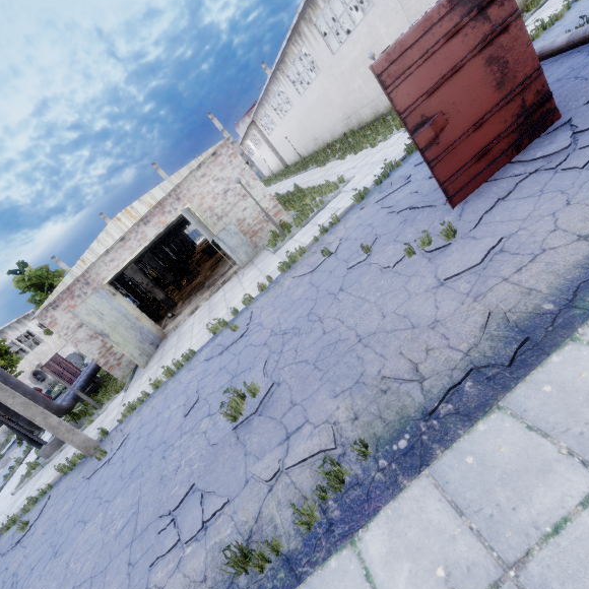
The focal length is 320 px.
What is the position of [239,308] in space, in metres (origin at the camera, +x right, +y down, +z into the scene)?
(-2.06, 0.51, 12.04)

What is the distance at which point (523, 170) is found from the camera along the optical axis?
19.9ft

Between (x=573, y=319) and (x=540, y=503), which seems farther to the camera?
(x=573, y=319)

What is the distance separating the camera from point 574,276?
149 inches

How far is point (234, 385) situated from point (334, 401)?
11.2ft

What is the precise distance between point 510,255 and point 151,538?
7282 millimetres

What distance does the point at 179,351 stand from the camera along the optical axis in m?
13.2

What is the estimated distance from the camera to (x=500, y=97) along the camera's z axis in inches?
243

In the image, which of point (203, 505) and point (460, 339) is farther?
point (203, 505)

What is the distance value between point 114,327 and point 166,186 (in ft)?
22.8

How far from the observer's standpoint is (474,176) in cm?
655

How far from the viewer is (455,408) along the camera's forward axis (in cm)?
354

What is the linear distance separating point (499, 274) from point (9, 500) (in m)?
20.6

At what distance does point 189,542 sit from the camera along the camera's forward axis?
186 inches

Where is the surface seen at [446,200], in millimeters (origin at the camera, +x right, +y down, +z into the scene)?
(3336, -2065, 7234)

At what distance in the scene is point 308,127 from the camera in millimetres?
32245

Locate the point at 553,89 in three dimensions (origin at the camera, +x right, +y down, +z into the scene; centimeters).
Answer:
(607, -479, 777)

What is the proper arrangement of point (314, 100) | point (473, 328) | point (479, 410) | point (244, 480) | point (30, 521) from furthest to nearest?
point (314, 100), point (30, 521), point (244, 480), point (473, 328), point (479, 410)

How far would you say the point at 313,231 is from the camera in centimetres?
1300

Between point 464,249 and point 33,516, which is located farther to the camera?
point 33,516

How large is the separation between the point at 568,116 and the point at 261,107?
38.0 m

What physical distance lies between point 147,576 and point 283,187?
3201cm

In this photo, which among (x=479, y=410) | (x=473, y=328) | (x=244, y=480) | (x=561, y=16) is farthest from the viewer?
(x=561, y=16)
